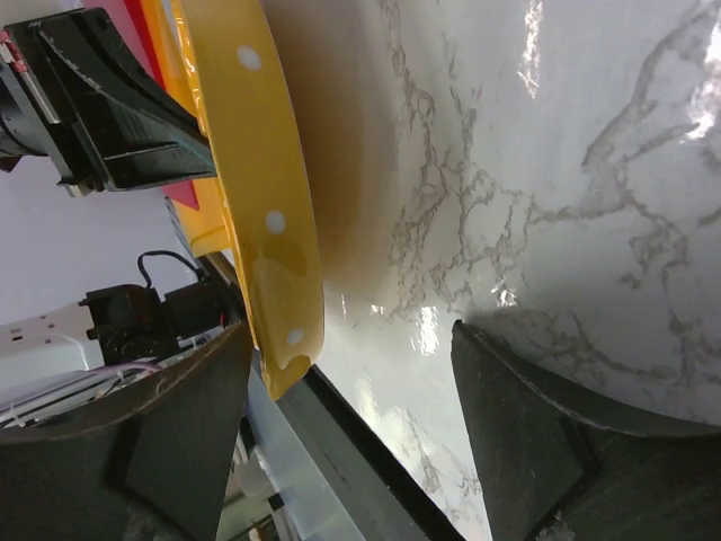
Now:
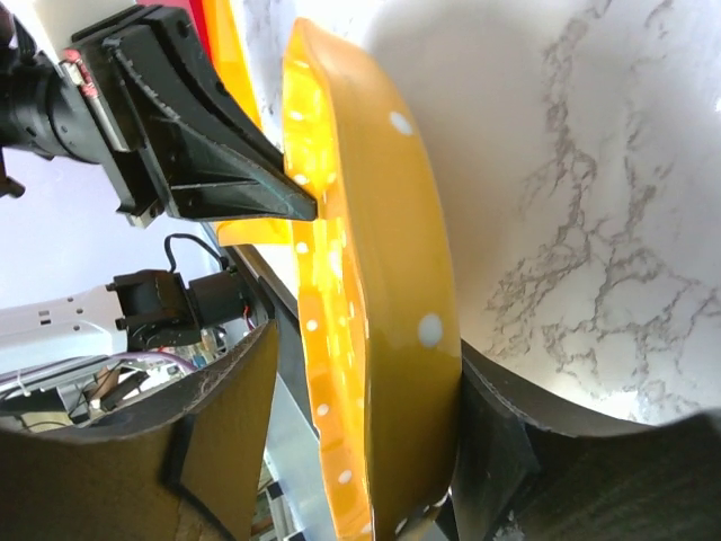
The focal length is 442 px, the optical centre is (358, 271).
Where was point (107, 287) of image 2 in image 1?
[80, 303]
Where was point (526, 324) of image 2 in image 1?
[418, 270]
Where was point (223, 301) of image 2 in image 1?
[198, 310]
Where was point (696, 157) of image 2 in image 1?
[495, 72]
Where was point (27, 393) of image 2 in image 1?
[22, 424]
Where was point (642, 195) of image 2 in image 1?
[468, 119]
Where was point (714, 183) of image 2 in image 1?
[511, 93]
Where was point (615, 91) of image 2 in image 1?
[432, 26]
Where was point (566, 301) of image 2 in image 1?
[439, 239]
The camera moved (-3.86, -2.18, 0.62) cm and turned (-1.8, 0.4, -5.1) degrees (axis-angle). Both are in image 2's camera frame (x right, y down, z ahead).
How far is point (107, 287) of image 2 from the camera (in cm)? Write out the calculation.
Match in image 1: (80, 303)
Lens distortion: small
With the camera's turn undone = (80, 303) rotated by (1.8, -0.4, 5.1) degrees = (75, 264)
Shift in x = 75 − 107 = -32 px
Pixels from centre = 75 − 358 = -283 px
Depth = (focal length × move right − pixels from centre × move ahead) ÷ shift = (442 × (-3.86) − (-283) × 0.62) ÷ (-32) = (-1706.12 − (-175.46)) ÷ (-32) = -1530.66 ÷ (-32) = 47.8 cm
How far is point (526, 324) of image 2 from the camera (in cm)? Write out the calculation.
Match in image 1: (418, 270)
Lens distortion: small
With the camera's turn undone = (418, 270) rotated by (1.8, -0.4, 5.1) degrees = (415, 261)
Shift in x = 415 − 526 = -111 px
Pixels from centre = 415 − 358 = 57 px
Depth = (focal length × move right − pixels from centre × move ahead) ÷ shift = (442 × (-3.86) − 57 × 0.62) ÷ (-111) = (-1706.12 − 35.34) ÷ (-111) = -1741.46 ÷ (-111) = 15.7 cm
